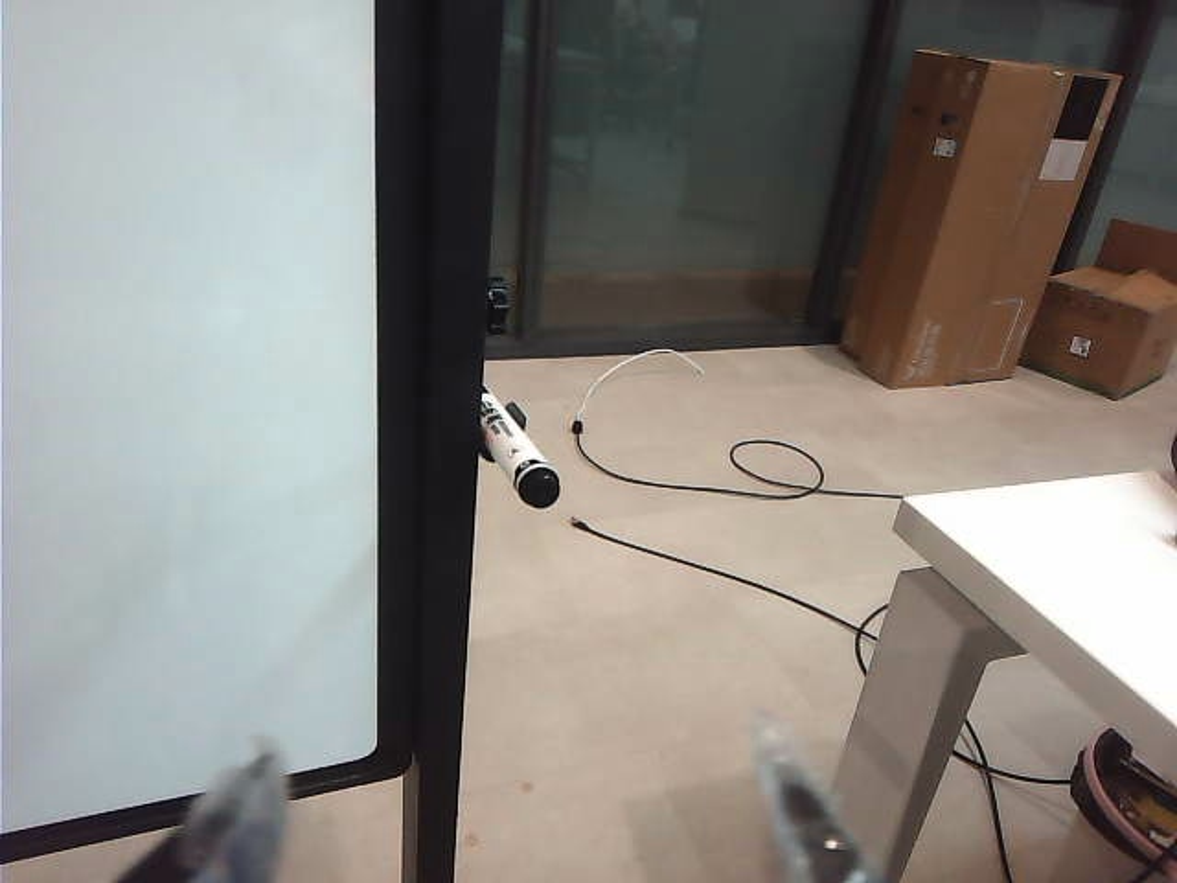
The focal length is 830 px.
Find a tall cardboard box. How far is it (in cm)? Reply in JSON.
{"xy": [975, 210], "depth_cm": 266.5}
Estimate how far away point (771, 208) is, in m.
2.837
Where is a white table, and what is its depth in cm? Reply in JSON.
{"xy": [1058, 580], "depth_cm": 43.9}
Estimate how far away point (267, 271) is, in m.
0.274
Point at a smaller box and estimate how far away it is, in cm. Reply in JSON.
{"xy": [1104, 330], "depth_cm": 319.9}
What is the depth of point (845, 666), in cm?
152.1
